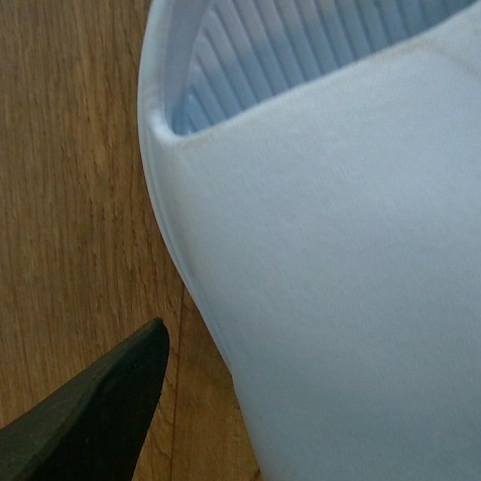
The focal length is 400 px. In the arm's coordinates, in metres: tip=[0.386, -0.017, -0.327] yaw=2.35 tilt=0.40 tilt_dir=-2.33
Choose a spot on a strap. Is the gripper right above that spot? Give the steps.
Strap: at (393, 283)
Where the gripper would land: (326, 332)
Offset right in the image ≈ 0.008 m
Offset up in the image ≈ 0.021 m
Image right, in the arm's axes = (cos(yaw), sin(yaw)) = (cos(2.35), sin(2.35)) = (-0.703, 0.711)
Image up, in the arm's axes = (-sin(yaw), cos(yaw)) = (-0.711, -0.703)
Move = offset right × image right + offset up × image up = 0.008 × (-0.703, 0.711) + 0.021 × (-0.711, -0.703) = (-0.021, -0.009) m
Goal = tip + move = (0.386, -0.017) + (-0.021, -0.009) = (0.365, -0.026) m
Distance to move = √((-0.021)² + (-0.009)²) = 0.023 m
Lined up (within 0.02 m)? 0.023 ≥ 0.02, so no
